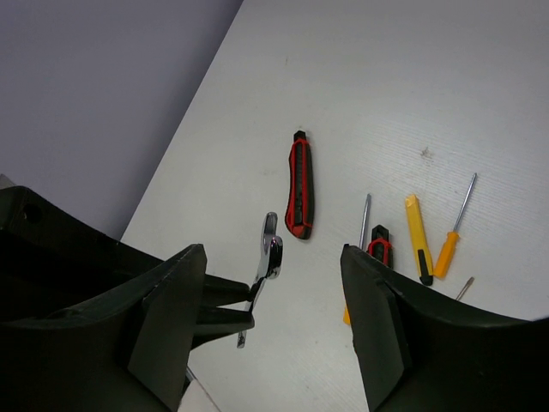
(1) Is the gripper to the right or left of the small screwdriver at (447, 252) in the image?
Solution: left
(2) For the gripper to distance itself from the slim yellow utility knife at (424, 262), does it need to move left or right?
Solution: left
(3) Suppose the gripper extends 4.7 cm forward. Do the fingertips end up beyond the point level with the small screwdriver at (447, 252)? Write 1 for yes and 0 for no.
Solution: 0
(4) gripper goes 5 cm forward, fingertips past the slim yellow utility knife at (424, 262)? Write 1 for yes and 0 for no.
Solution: 0
